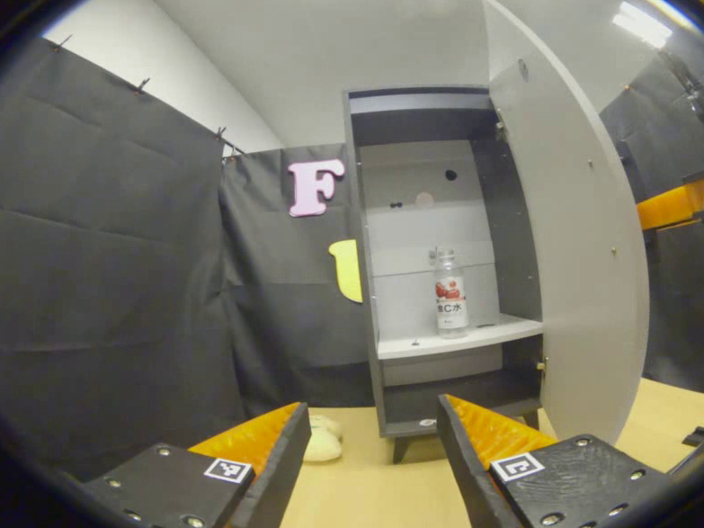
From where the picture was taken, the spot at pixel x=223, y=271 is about 52 inches away.
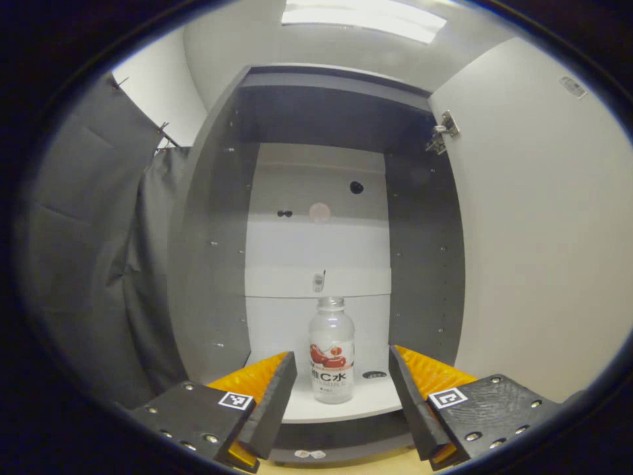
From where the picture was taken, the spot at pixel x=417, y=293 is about 15 inches away.
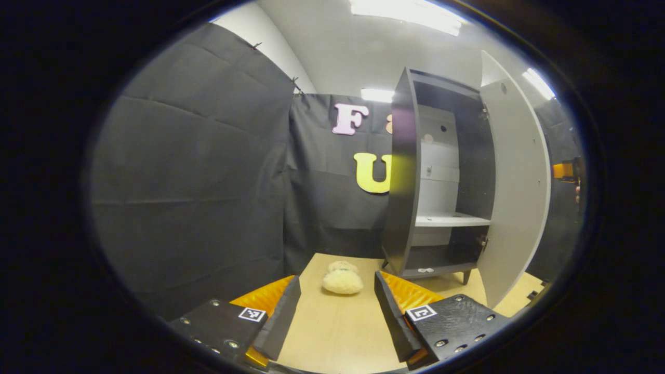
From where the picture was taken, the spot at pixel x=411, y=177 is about 20 inches away.
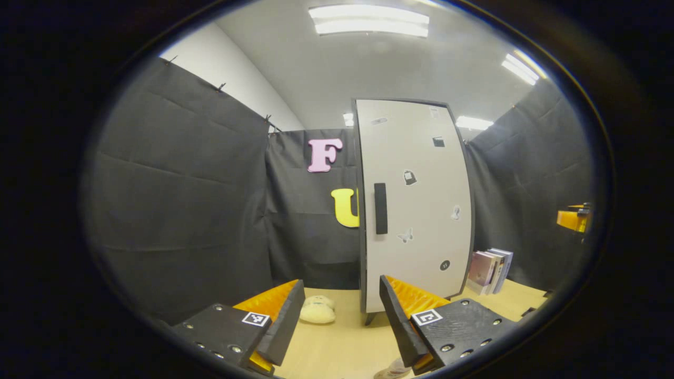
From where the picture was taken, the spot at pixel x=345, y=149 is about 57 inches away.
